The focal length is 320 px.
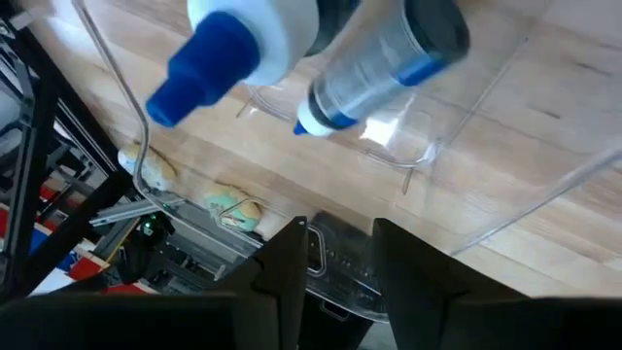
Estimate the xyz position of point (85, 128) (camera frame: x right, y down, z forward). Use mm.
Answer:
(-324, -68, 448)

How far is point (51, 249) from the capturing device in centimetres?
47.8

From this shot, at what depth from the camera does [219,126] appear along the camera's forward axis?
312 millimetres

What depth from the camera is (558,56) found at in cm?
13.5

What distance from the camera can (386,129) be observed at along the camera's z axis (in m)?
0.21

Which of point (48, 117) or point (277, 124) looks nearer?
point (277, 124)

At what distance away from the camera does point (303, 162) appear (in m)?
0.29

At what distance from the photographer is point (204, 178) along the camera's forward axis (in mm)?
436

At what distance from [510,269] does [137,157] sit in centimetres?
46.0

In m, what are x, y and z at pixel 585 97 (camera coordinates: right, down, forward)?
(0.125, -0.036, 0.143)

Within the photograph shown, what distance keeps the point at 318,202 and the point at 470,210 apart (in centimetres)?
15.3

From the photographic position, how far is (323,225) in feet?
1.21

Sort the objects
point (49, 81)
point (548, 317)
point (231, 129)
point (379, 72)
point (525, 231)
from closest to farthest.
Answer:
point (548, 317) → point (379, 72) → point (525, 231) → point (231, 129) → point (49, 81)

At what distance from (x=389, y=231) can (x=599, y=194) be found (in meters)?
0.17

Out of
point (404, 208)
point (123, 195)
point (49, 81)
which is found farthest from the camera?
point (123, 195)

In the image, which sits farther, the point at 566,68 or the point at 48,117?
the point at 48,117

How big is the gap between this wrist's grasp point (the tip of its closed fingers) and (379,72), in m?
0.07

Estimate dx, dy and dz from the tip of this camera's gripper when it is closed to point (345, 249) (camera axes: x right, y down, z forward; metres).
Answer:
(0.028, 0.066, 0.258)

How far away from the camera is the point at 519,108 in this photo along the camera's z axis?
161 millimetres

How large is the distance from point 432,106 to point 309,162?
13.2cm

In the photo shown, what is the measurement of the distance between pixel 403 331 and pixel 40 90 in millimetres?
470

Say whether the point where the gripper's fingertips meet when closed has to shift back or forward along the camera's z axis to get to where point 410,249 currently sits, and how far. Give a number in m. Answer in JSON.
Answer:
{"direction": "back", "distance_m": 0.030}

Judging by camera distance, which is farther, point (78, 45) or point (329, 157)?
point (78, 45)

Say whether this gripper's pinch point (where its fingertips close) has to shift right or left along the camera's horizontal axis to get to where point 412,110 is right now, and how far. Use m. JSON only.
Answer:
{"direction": "right", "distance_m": 0.051}

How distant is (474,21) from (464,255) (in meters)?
0.22

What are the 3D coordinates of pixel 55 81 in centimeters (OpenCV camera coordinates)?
(-30.8, -11.4, 37.7)

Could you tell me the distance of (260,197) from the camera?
1.320 ft
